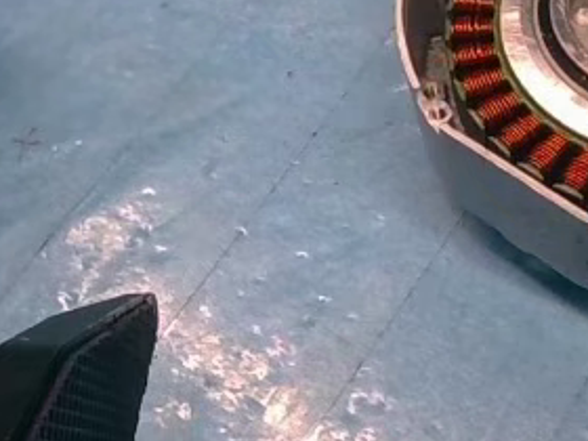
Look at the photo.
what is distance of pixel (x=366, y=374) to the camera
18 centimeters
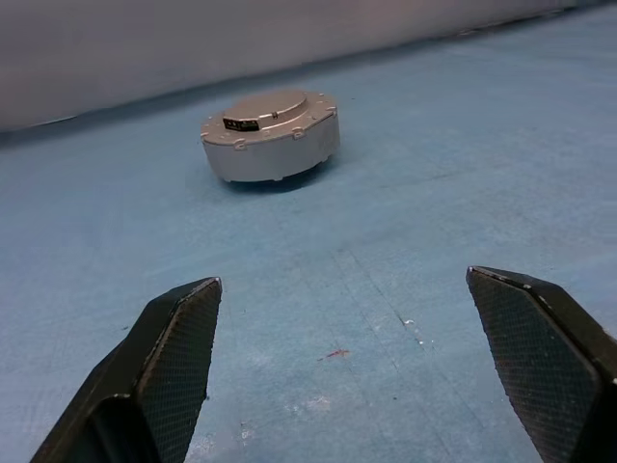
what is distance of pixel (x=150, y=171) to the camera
33 centimeters
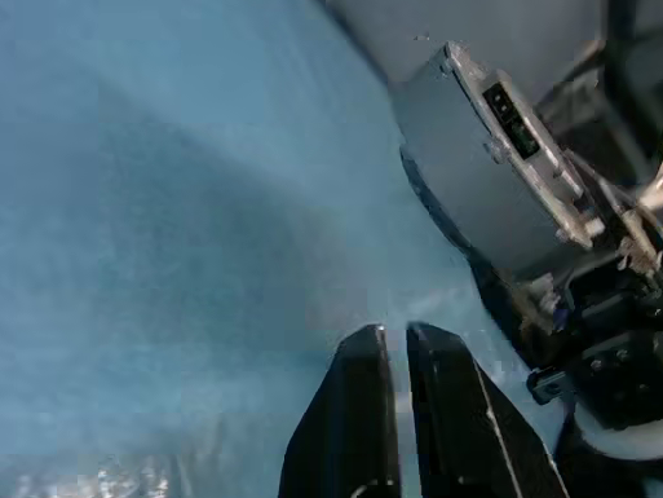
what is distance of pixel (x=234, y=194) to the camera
26 centimeters
